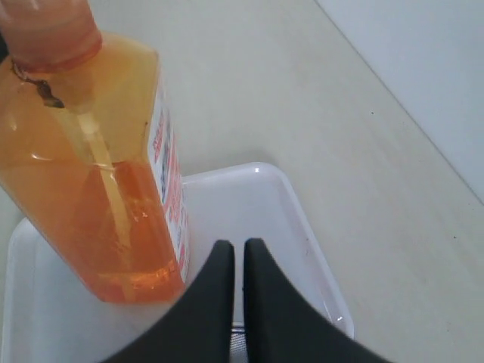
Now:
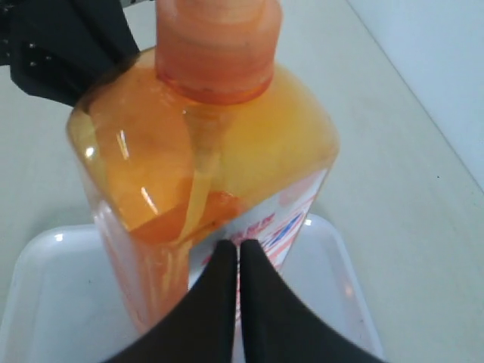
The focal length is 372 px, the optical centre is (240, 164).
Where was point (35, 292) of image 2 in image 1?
[29, 264]
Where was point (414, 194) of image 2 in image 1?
[349, 130]
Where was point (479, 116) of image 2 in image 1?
[399, 51]
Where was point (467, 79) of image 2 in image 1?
[386, 19]
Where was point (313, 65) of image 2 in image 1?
[253, 29]
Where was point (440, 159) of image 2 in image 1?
[373, 96]
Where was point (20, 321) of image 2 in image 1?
[21, 289]
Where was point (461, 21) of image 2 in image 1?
out of view
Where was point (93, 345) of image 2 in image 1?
[85, 296]
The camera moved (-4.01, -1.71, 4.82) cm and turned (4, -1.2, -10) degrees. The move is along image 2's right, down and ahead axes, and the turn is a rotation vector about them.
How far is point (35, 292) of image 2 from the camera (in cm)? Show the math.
In image 1: (29, 264)
Lens distortion: small
Without the rotation = (29, 264) rotated by (-4, 1.2, 10) degrees = (19, 253)
Parallax in y = 253 - 292 = -39 px
Pixels from centre = 253 - 164 = 89 px
Depth = (focal length · move down - pixels from centre · move ahead) / parallax = (372 · (-1.71) - 89 · 4.82) / (-39) = (-636.12 - 428.98) / (-39) = -1065.1 / (-39) = 27.3 cm
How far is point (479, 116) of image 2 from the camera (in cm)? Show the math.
In image 1: (399, 51)
Lens distortion: small
Without the rotation = (399, 51) rotated by (-4, 1.2, 10) degrees = (421, 107)
Parallax in x = 421 - 479 = -58 px
Pixels from centre = 421 - 240 = 181 px
Depth = (focal length · move right - pixels from centre · move ahead) / parallax = (372 · (-4.01) - 181 · 4.82) / (-58) = (-1491.72 - 872.42) / (-58) = -2364.14 / (-58) = 40.8 cm
